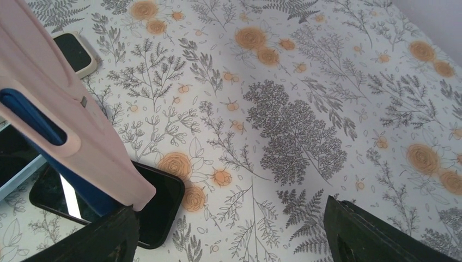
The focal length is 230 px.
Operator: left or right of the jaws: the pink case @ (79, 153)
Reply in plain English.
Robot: Easy: left.
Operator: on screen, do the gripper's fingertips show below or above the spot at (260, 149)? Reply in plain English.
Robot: The gripper's fingertips appear below the spot at (260, 149) in the photo.
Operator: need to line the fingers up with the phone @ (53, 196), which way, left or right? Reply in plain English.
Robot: The phone @ (53, 196)? left.
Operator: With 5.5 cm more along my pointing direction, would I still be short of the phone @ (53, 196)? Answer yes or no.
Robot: Yes.
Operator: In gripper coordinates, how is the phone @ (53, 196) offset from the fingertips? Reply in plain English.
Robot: It's 19.1 cm left, 9.2 cm down and 11.3 cm forward.
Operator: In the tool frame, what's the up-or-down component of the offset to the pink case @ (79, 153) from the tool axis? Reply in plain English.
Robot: Just 3.2 cm up.
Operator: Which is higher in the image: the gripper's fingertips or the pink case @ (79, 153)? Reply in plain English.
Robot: In the image, the pink case @ (79, 153) appears higher than the gripper's fingertips.
